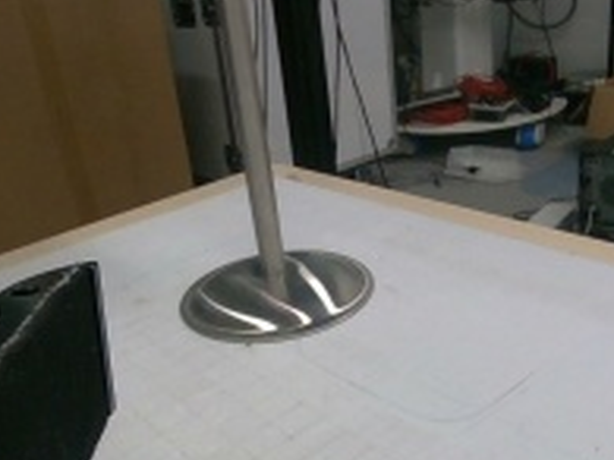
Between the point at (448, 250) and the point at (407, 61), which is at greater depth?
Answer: The point at (407, 61)
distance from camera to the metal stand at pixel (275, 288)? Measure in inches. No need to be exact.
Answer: 20 in
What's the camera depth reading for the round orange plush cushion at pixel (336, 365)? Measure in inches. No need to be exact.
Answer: Not in this picture
